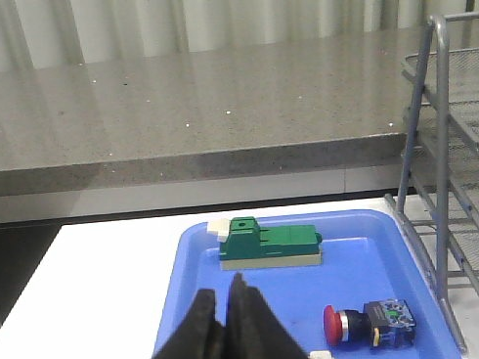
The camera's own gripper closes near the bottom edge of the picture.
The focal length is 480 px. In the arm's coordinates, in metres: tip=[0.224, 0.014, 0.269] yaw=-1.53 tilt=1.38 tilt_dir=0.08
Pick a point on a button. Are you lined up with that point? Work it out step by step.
Button: at (370, 324)
Going straight down, the gripper lands: below the picture
Error right in the picture: about 0.101 m
Error up in the picture: about 0.232 m
Picture right, in the arm's axes = (cos(yaw), sin(yaw)) = (cos(-1.53), sin(-1.53)) = (0.041, -0.999)
Picture up, in the arm's axes = (-sin(yaw), cos(yaw)) = (0.999, 0.041)
Move = error right * picture right + error up * picture up = 0.101 * (0.041, -0.999) + 0.232 * (0.999, 0.041) = (0.236, -0.091) m
Target = tip + move = (0.224, 0.014) + (0.236, -0.091) = (0.460, -0.077) m
Length of the move = sqrt(0.236^2 + (-0.091)^2) = 0.253 m
Lined up (within 0.02 m)? 0.253 >= 0.02, so no
